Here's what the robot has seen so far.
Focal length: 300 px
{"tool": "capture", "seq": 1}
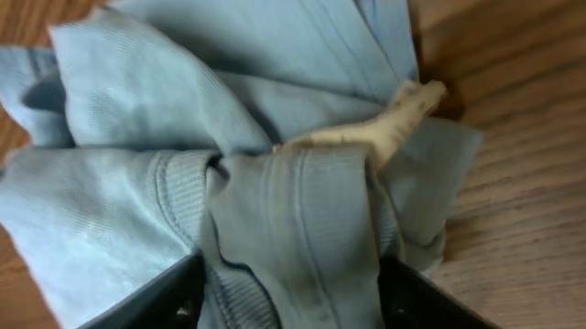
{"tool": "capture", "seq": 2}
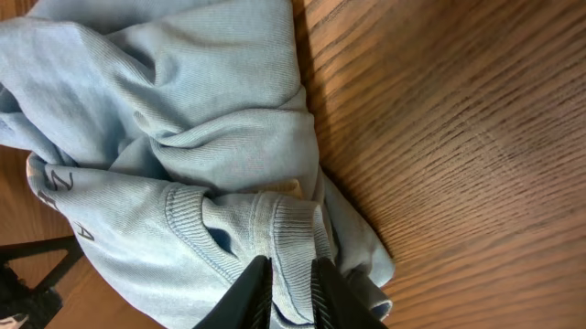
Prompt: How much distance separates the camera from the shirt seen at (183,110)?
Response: 135 mm

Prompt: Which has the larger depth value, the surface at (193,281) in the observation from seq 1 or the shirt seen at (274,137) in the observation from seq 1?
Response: the shirt seen at (274,137) in the observation from seq 1

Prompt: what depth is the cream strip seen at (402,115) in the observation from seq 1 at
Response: 92 mm

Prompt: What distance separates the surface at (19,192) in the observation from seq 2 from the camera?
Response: 318 mm

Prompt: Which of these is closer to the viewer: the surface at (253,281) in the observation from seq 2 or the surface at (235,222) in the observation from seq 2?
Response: the surface at (253,281) in the observation from seq 2

